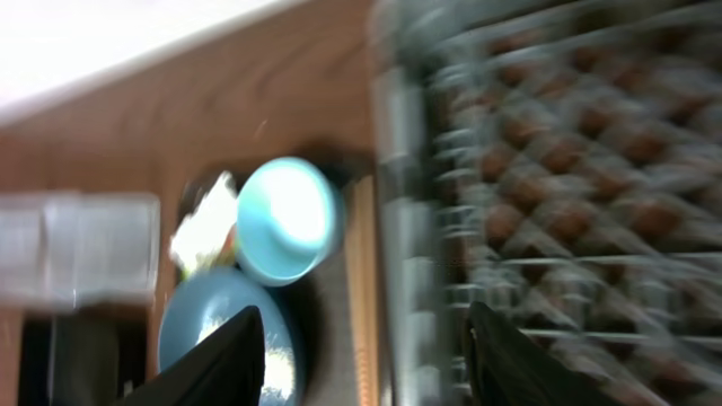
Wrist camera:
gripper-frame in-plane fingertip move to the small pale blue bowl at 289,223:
left 7.9 cm, down 12.2 cm
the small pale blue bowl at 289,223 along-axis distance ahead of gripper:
29.1 cm
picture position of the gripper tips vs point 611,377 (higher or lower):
higher
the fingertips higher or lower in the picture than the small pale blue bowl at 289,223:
lower
